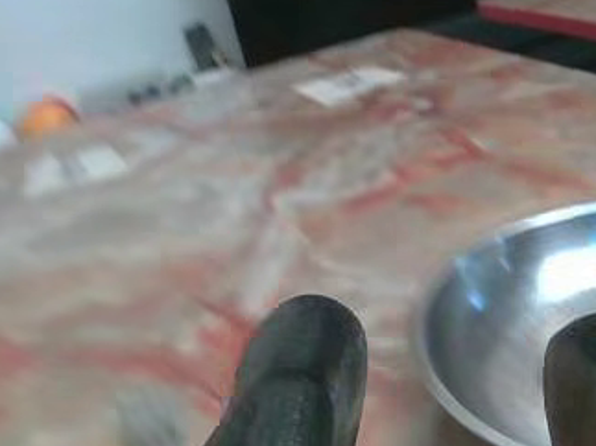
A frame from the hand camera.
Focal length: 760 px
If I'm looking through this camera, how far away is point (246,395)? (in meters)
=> 0.077 m
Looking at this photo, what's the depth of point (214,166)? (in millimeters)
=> 655 mm
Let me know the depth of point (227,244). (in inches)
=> 19.8 in
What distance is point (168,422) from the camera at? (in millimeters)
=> 332 mm
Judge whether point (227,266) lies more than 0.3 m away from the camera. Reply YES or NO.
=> YES
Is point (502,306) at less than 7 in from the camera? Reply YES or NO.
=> NO
